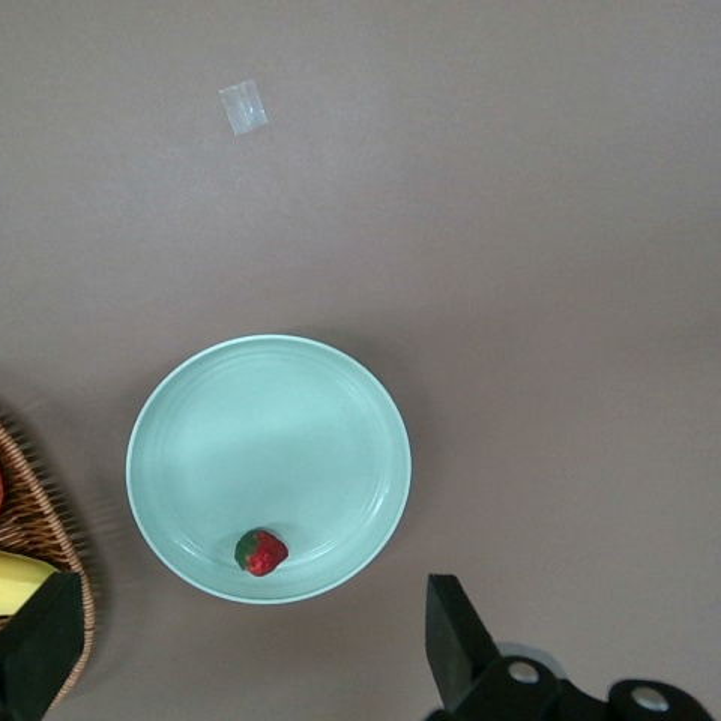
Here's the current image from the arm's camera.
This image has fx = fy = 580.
Straight-line check: does the pale mint plate at <269, 431> lie within 40 cm of the fingertips? Yes or no?
=> yes
In the image, is the strawberry at <260, 552> down or up with respect to the pale mint plate at <269, 431>?
=> down
